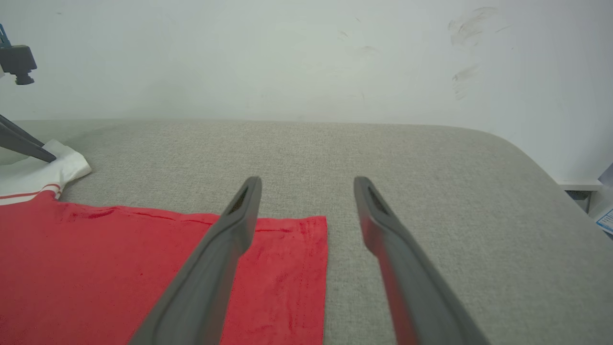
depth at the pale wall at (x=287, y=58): 48.8 centimeters
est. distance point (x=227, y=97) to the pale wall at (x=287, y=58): 17.3 centimeters
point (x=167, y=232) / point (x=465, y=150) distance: 35.4 centimeters
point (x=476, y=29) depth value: 42.2 centimeters
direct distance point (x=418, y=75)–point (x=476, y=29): 12.2 centimeters
